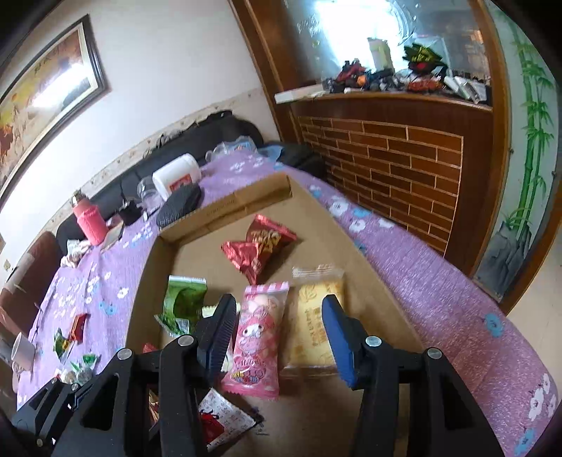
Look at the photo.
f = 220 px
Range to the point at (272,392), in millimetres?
110 mm.
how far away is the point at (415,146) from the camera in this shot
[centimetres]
57.8 cm.
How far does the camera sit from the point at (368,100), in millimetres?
621 mm.
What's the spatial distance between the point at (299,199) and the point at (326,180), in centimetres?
101.3 cm.
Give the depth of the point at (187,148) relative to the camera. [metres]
1.329 m.
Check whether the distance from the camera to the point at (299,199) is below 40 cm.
Yes.
